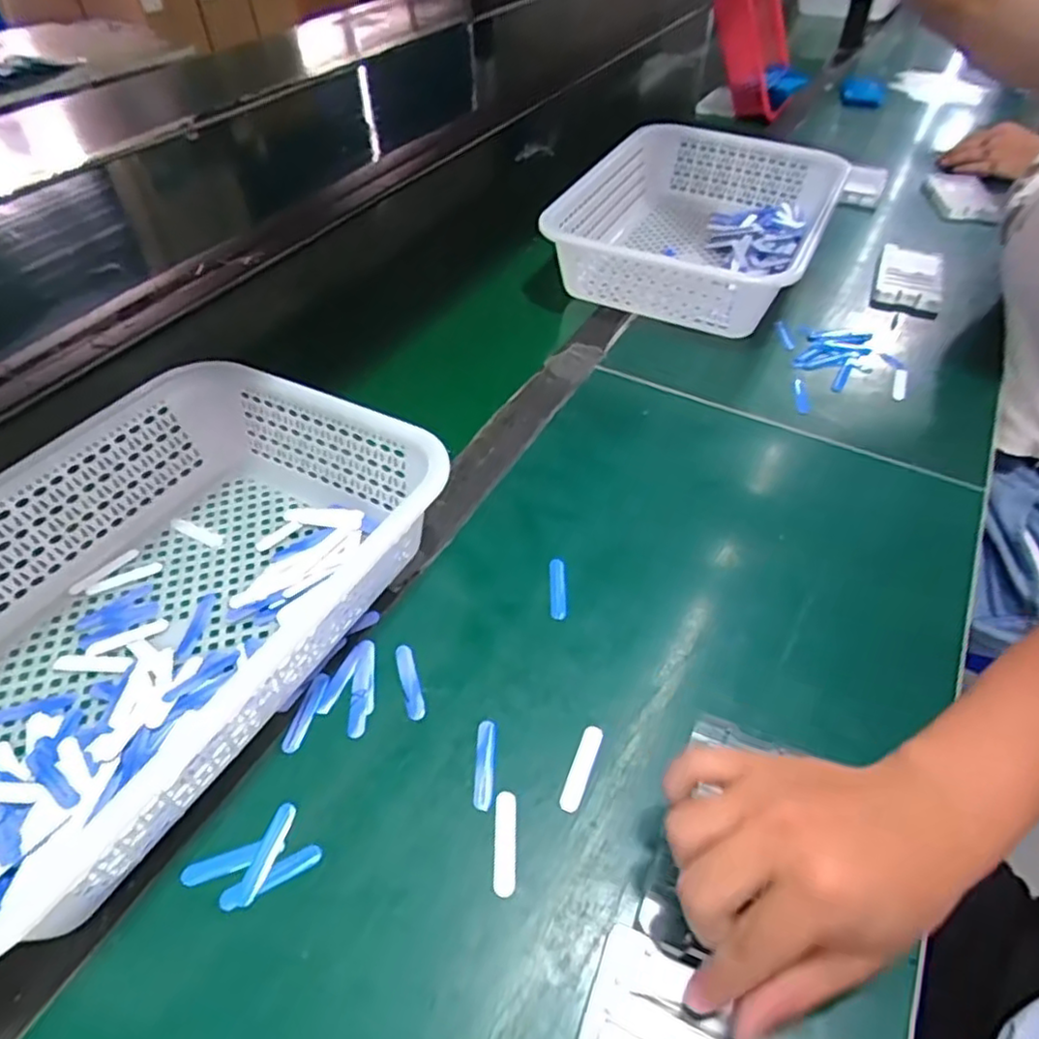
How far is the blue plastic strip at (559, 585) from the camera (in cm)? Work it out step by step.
Opposite edges: (557, 558), (559, 621)
Physical size ≈ 4.4 cm
Size in pixels = √((559 - 557)² + (621 - 558)²) = 63 px
Focal length ≈ 660 px
Distance from the camera = focal length · physical size / size in pixels = 660 · 4.4 / 63 = 46.1 cm
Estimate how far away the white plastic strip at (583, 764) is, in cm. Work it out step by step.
Opposite edges: (596, 726), (566, 812)
Physical size ≈ 5.2 cm
Size in pixels = √((596 - 566)² + (812 - 726)²) = 91 px
Distance from the camera = focal length · physical size / size in pixels = 660 · 5.2 / 91 = 37.7 cm
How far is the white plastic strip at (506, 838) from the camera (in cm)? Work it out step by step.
Opposite edges: (505, 790), (504, 899)
Physical size ≈ 5.7 cm
Size in pixels = √((505 - 504)² + (899 - 790)²) = 109 px
Distance from the camera = focal length · physical size / size in pixels = 660 · 5.7 / 109 = 34.5 cm
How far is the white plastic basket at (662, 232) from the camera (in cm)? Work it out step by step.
Opposite edges: (550, 204), (807, 268)
Physical size ≈ 31.5 cm
Size in pixels = √((807 - 550)² + (268 - 204)²) = 265 px
Distance from the camera = focal length · physical size / size in pixels = 660 · 31.5 / 265 = 78.5 cm
